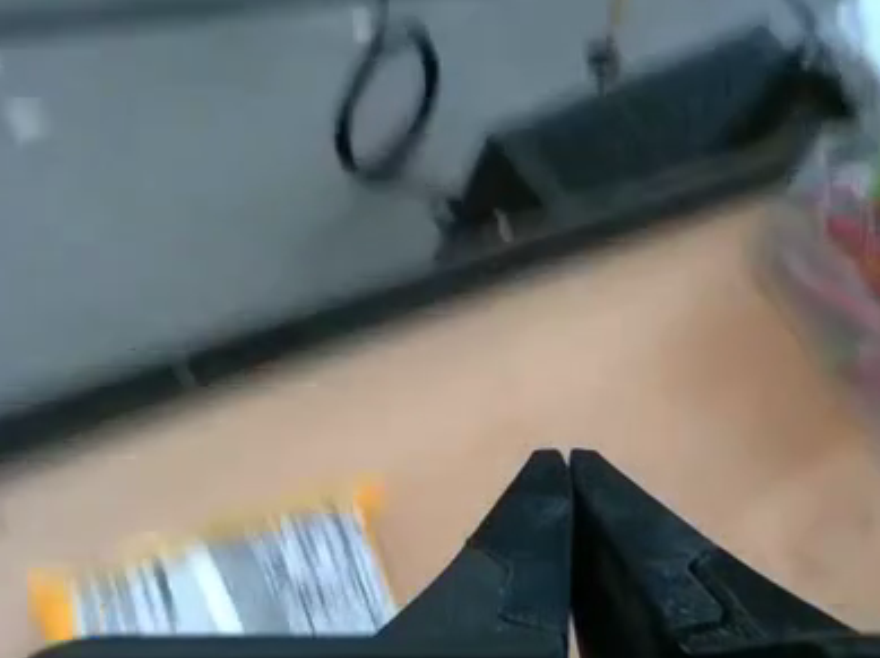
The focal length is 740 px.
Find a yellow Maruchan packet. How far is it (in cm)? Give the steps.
Position in the image: (279, 573)
Edge pixels: (33, 606), (378, 558)
Size in pixels = sqrt((378 - 33)^2 + (606 - 558)^2) = 348 px
Real size ≈ 11.9 cm
Depth = focal length * real size / size in pixels = 740 * 11.9 / 348 = 25.3 cm
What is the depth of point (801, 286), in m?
0.44
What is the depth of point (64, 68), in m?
1.32
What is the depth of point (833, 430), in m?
0.42
